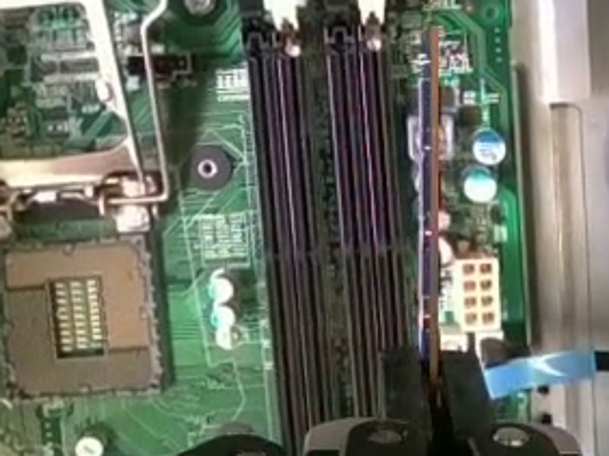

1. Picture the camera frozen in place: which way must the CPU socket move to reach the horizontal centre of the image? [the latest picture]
right
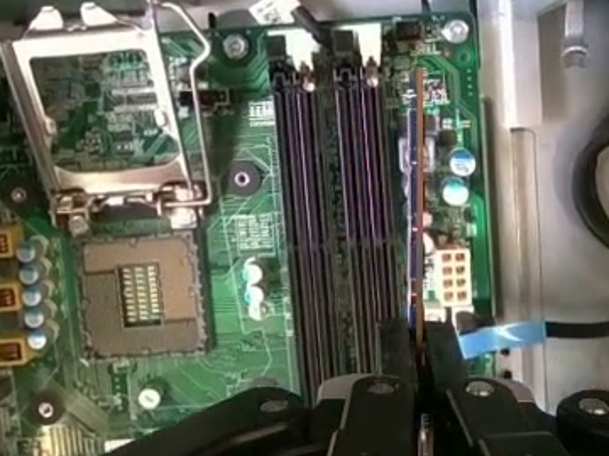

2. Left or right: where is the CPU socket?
left
